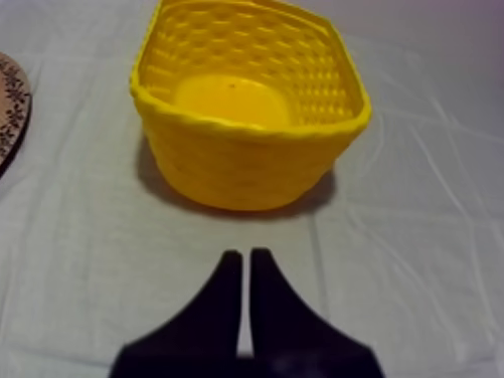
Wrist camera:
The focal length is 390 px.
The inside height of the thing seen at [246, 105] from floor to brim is 104 mm.
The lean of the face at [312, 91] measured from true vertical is 17 deg.
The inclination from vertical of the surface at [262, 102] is 89 deg.
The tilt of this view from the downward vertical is 42 deg.
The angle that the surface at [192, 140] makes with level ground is 78 deg.
